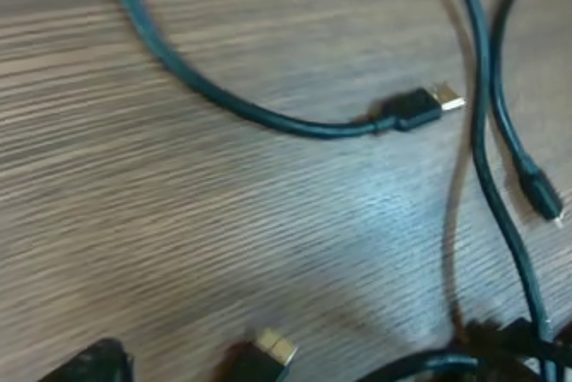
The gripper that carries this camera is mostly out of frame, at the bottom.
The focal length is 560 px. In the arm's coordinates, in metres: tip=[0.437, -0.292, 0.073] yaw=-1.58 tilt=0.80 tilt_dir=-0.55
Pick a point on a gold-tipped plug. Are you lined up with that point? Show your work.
Gold-tipped plug: at (271, 346)
Spot straight below the gripper: (174, 334)
Gap right in the image ≈ 0.032 m
Gap up in the image ≈ -0.005 m
Image right, in the arm's axes = (cos(yaw), sin(yaw)) = (cos(-1.58), sin(-1.58)) = (-0.009, -1.000)
Image up, in the arm's axes = (-sin(yaw), cos(yaw)) = (1.000, -0.009)
Move = gap right * image right + gap up * image up = 0.032 * (-0.009, -1.000) + (-0.005) * (1.000, -0.009) = (-0.005, -0.032) m
Goal = tip + move = (0.437, -0.292) + (-0.005, -0.032) = (0.432, -0.324) m
Distance to move = sqrt((-0.005)^2 + (-0.032)^2) = 0.032 m
Lined up (within 0.02 m)? 0.032 >= 0.02, so no
